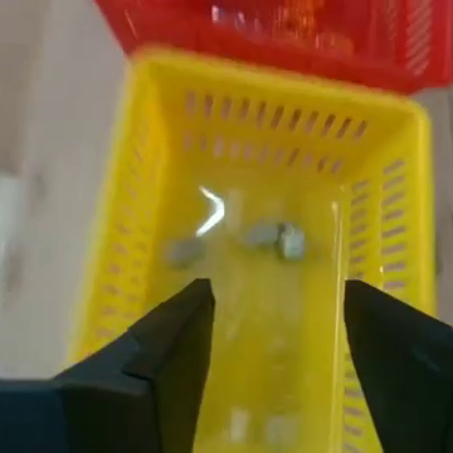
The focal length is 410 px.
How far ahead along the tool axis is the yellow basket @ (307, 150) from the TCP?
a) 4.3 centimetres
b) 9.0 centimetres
b) 9.0 centimetres
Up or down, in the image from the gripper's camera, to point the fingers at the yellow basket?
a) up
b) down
a) up
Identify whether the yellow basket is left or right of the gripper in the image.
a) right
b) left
a) right
